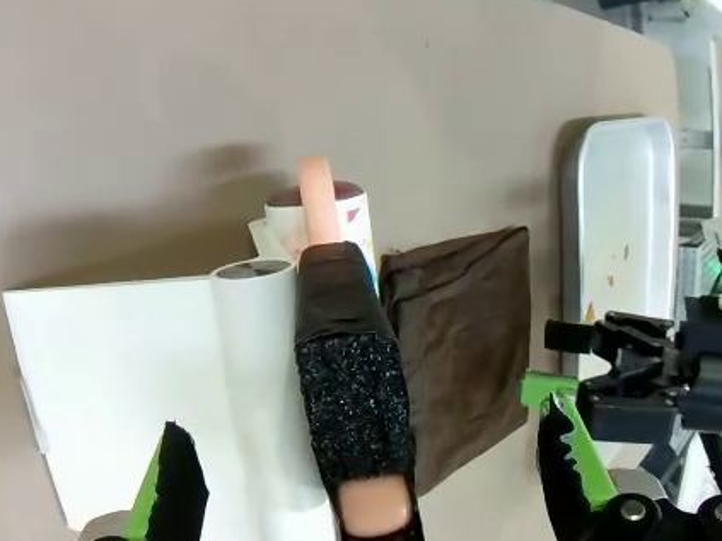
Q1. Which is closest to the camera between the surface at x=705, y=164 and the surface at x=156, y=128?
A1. the surface at x=156, y=128

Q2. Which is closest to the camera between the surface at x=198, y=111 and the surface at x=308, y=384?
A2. the surface at x=308, y=384

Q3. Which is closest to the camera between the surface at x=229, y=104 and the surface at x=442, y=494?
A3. the surface at x=229, y=104

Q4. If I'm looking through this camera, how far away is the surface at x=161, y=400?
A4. 194 mm

